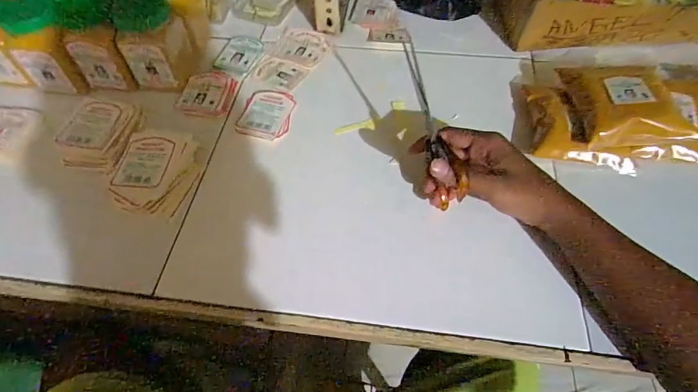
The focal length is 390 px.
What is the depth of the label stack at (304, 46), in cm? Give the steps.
Endpoints: (279, 37), (328, 53)
Real span: about 7.6 cm
Span in pixels = sqrt((328 - 279)^2 + (53 - 37)^2) = 52 px
Distance from the camera = focal length * real span / span in pixels = 390 * 7.6 / 52 = 57.0 cm
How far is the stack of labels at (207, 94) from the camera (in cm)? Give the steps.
Endpoints: (179, 96), (235, 96)
Real span: about 7.4 cm
Span in pixels = 235 - 179 = 56 px
Distance from the camera = focal length * real span / span in pixels = 390 * 7.4 / 56 = 51.5 cm
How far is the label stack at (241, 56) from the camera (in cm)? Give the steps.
Endpoints: (251, 38), (228, 72)
Real span: about 6.0 cm
Span in pixels = sqrt((251 - 228)^2 + (72 - 38)^2) = 41 px
Distance from the camera = focal length * real span / span in pixels = 390 * 6.0 / 41 = 57.1 cm
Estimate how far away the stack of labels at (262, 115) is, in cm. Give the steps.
Endpoints: (275, 90), (260, 138)
Real span: about 6.5 cm
Span in pixels = sqrt((275 - 260)^2 + (138 - 90)^2) = 50 px
Distance from the camera = focal length * real span / span in pixels = 390 * 6.5 / 50 = 50.7 cm
